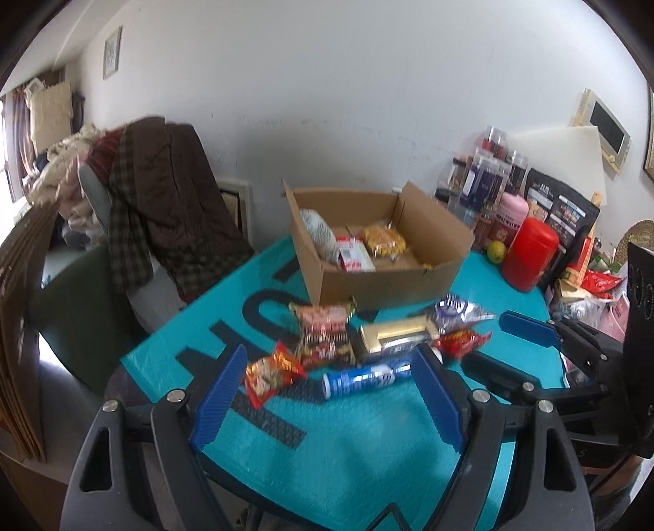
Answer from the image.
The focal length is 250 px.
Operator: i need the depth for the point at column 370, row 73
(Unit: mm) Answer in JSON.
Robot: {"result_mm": 522}
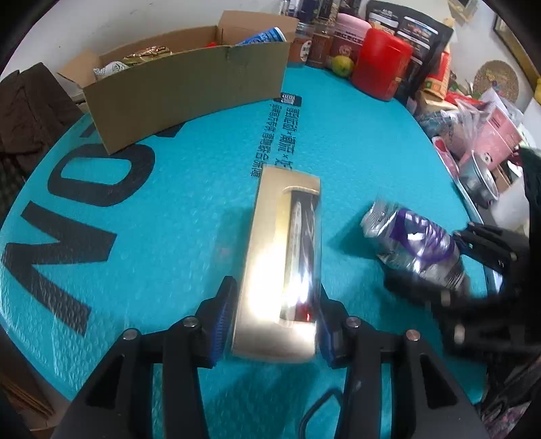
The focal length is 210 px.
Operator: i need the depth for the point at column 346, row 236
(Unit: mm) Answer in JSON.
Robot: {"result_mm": 154}
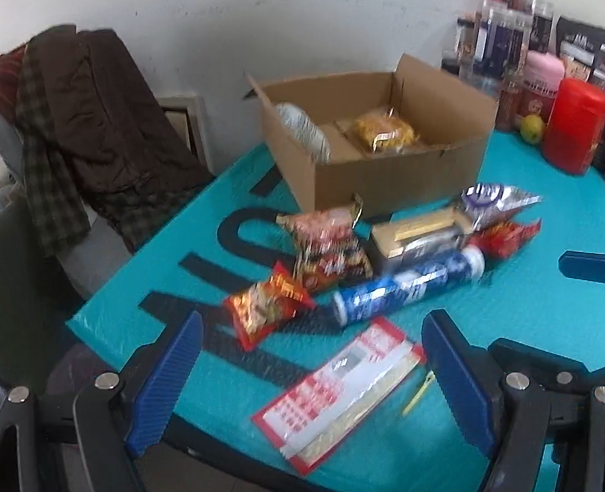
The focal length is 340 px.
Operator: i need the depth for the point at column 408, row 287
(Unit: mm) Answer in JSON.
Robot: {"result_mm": 273}
